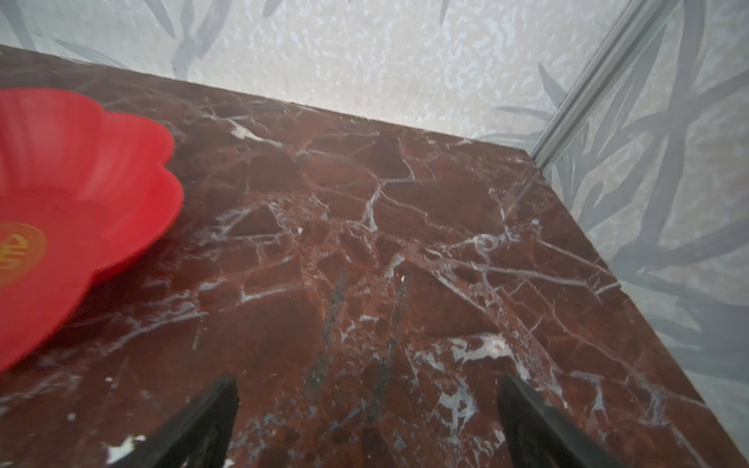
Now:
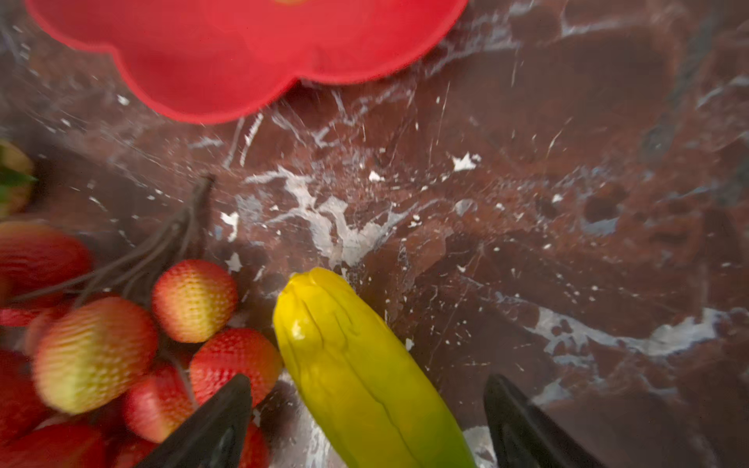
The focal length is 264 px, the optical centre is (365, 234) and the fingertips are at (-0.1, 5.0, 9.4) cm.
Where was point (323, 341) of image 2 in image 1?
out of view
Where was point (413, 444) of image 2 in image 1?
out of view
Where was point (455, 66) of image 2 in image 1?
[138, 340]
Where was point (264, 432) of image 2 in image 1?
out of view
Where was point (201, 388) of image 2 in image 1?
out of view
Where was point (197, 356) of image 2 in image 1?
out of view
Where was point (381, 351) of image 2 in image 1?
out of view
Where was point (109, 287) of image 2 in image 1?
out of view
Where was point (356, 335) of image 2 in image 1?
out of view
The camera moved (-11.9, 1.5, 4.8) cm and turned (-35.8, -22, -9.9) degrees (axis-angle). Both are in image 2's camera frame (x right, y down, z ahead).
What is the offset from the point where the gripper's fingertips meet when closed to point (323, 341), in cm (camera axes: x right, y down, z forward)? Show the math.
Same point in image 1: out of view, so can't triangulate
Depth ~ 10.4 cm
Right of the camera ~ -1.7 cm
Down from the camera ~ 3.9 cm
Offset = (right, down, depth) - fingertips = (-1.7, 3.9, 10.4) - (-0.1, 5.0, 9.4) = (-1.6, -1.1, 1.0) cm
If I closed now, would that point be between the fingertips? maybe
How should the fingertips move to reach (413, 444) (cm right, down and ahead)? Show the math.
Same point in image 1: out of view, so can't triangulate
Depth ~ 9.2 cm
Right of the camera ~ 1.7 cm
Down from the camera ~ 6.9 cm
Offset = (right, down, depth) - fingertips = (1.7, 6.9, 9.2) - (-0.1, 5.0, 9.4) = (1.8, 1.9, -0.2) cm
If I closed now, would that point be between the fingertips? maybe
